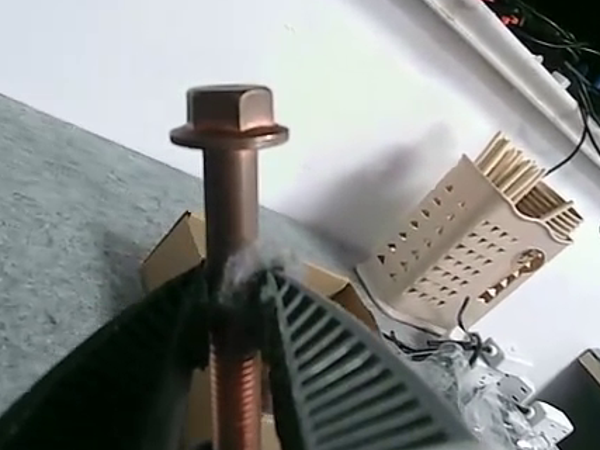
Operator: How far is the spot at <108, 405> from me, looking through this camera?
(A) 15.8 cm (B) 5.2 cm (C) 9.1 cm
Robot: C
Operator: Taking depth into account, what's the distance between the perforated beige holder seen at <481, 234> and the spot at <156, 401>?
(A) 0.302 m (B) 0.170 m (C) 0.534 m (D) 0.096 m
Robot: C
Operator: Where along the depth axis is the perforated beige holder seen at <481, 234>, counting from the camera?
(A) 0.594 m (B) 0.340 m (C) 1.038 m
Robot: A
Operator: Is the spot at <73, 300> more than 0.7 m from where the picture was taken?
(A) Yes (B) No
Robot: B
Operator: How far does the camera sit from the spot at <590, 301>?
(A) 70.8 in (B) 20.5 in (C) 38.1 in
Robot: C
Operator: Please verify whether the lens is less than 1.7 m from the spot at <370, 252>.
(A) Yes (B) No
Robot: A
